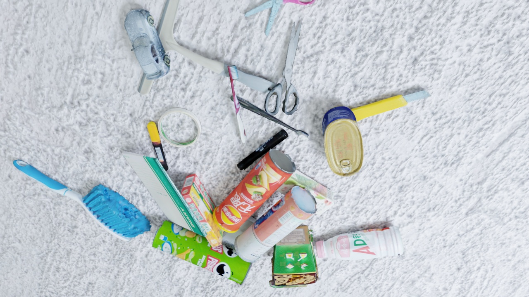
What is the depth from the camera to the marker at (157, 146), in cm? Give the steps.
Edges: (151, 121), (165, 170)
True size parallel to the image plane: about 10.8 cm
Size in the image = sqrt((165 - 151)^2 + (170 - 121)^2) = 51 px
Focal length: about 380 px
Depth = focal length * true size / size in the image = 380 * 10.8 / 51 = 80.5 cm
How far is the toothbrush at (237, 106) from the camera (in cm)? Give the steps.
Edges: (231, 66), (244, 143)
True size parallel to the image plane: about 14.9 cm
Size in the image = sqrt((244 - 231)^2 + (143 - 66)^2) = 78 px
Depth = focal length * true size / size in the image = 380 * 14.9 / 78 = 72.6 cm
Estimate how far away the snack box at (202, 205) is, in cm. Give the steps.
Edges: (185, 178), (221, 243)
True size parallel to the image plane: about 16.6 cm
Size in the image = sqrt((221 - 185)^2 + (243 - 178)^2) = 74 px
Depth = focal length * true size / size in the image = 380 * 16.6 / 74 = 85.2 cm
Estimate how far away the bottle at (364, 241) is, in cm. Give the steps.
Edges: (315, 249), (401, 240)
True size parallel to the image plane: about 20.6 cm
Size in the image = sqrt((401 - 315)^2 + (249 - 240)^2) = 86 px
Depth = focal length * true size / size in the image = 380 * 20.6 / 86 = 91.0 cm
